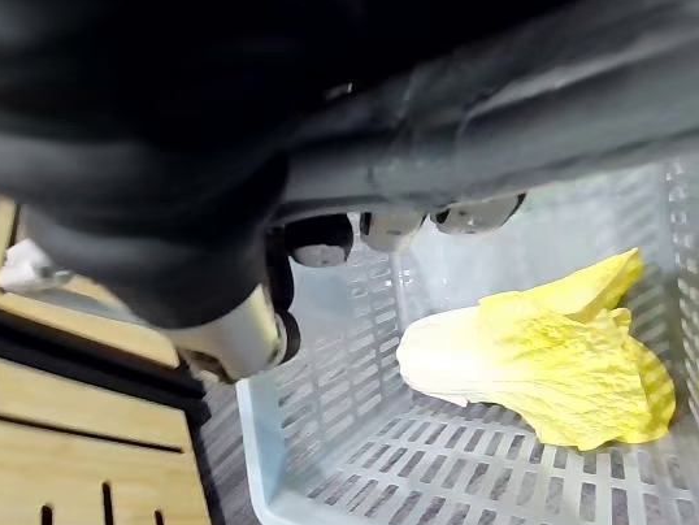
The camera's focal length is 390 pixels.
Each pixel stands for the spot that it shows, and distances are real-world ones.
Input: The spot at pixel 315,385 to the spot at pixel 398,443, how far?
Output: 7.6 cm
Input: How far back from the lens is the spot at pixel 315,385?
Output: 30.1 cm
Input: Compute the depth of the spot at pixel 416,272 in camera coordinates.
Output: 37.4 cm
